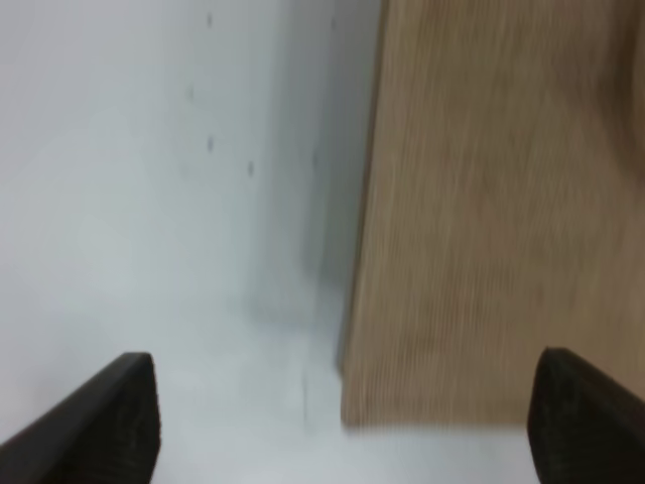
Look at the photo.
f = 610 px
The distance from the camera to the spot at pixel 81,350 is 35.5 centimetres.
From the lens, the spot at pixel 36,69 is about 31.6 centimetres away.
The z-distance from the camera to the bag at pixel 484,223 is 30.8 centimetres.
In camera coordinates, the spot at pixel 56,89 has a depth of 31.8 centimetres.
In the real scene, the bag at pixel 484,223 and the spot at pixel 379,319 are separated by 7.1 centimetres, point to point.
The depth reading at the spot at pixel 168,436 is 36.8 centimetres.
